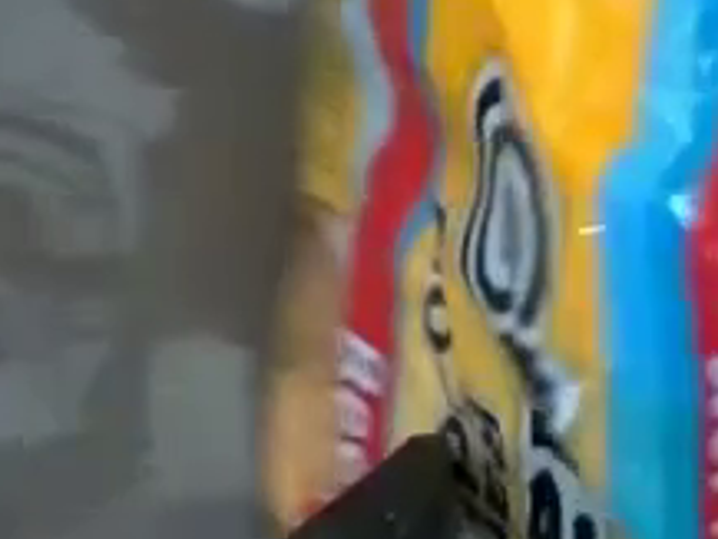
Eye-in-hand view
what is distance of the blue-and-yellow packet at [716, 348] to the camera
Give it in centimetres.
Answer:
approximately 7cm
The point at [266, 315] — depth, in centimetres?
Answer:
approximately 17cm
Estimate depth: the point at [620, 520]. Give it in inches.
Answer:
approximately 3in
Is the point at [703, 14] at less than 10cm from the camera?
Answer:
yep
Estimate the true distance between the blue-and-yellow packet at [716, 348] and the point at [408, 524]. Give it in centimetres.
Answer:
approximately 3cm
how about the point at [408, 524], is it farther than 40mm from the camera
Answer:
yep
